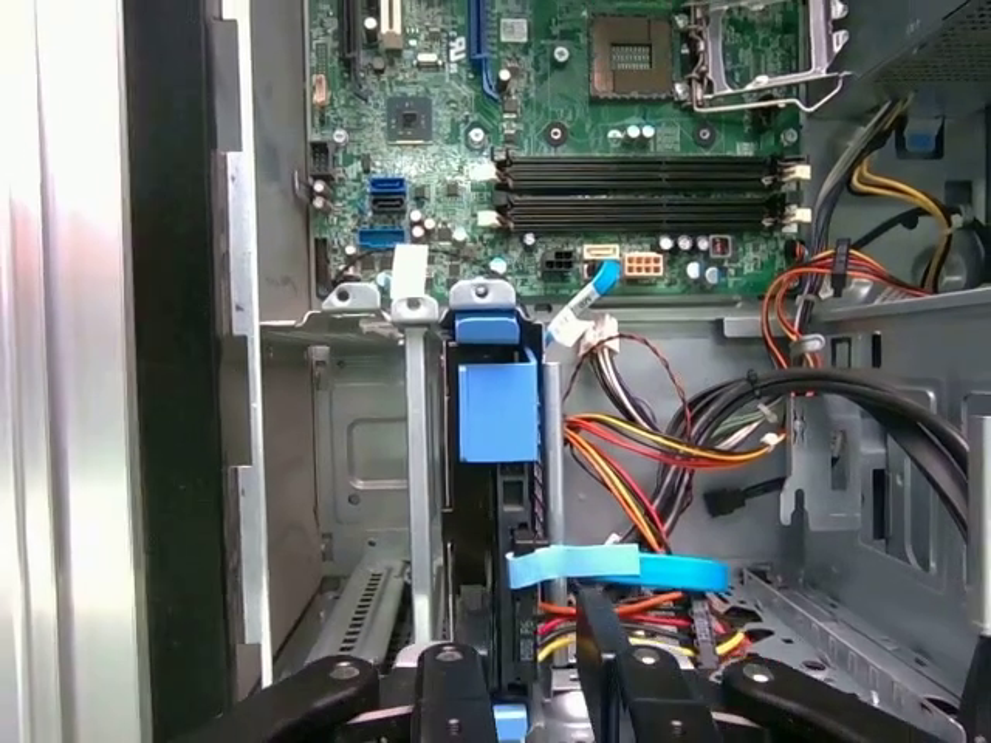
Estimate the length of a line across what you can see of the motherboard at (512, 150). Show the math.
Real size: about 24.1 cm
Edges: (310, 150), (798, 150)
Apparent size = 798 - 310 = 488 px
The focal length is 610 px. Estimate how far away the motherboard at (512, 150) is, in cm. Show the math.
Distance = focal length * real size / apparent size = 610 * 24.1 / 488 = 30.1 cm
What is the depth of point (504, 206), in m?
0.29
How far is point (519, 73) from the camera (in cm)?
29.9
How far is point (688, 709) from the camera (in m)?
0.09
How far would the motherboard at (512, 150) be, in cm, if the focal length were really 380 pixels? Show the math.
Distance = focal length * real size / apparent size = 380 * 24.1 / 488 = 18.8 cm
